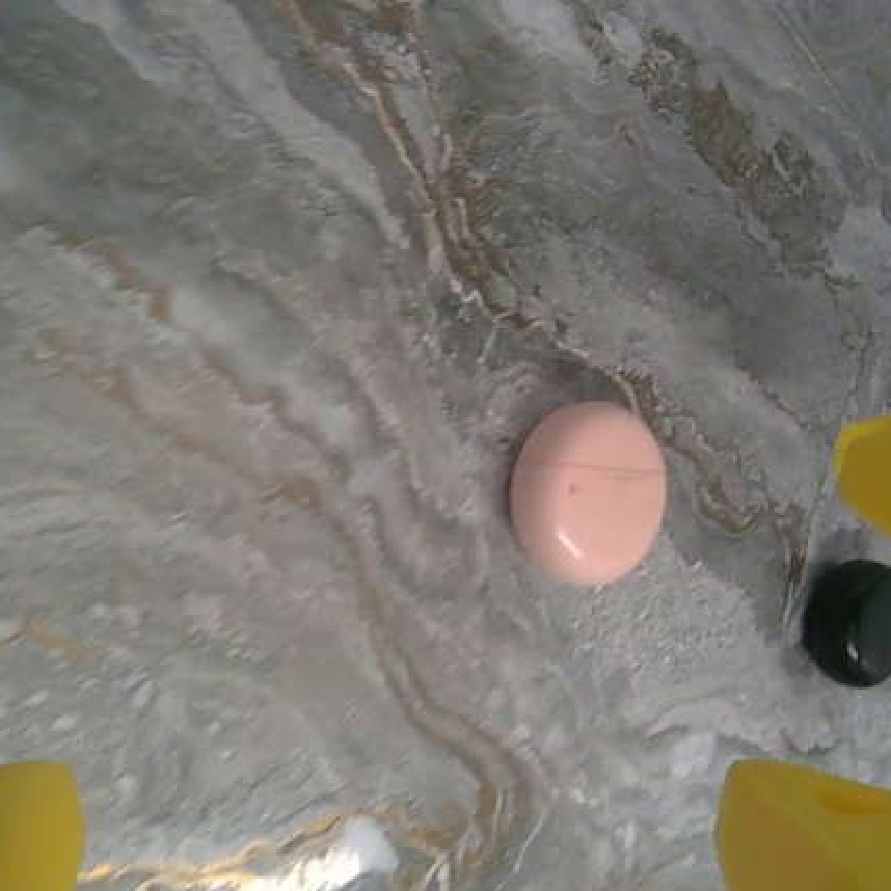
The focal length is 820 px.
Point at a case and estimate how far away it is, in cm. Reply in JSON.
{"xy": [856, 622], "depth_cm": 29.6}
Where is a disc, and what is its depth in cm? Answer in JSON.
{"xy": [588, 493], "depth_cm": 20.7}
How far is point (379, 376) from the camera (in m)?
0.195
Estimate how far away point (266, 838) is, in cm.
18.6
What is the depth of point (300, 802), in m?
0.191
